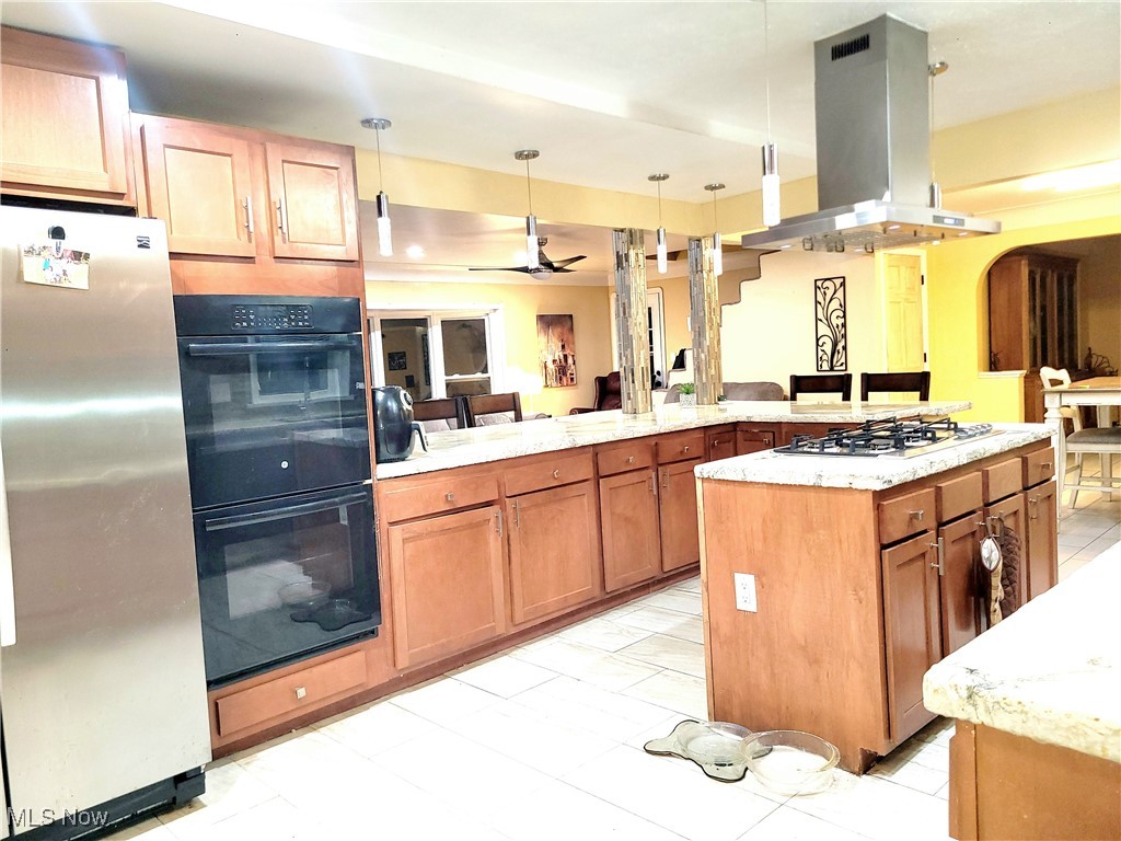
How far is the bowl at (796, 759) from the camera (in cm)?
254.3
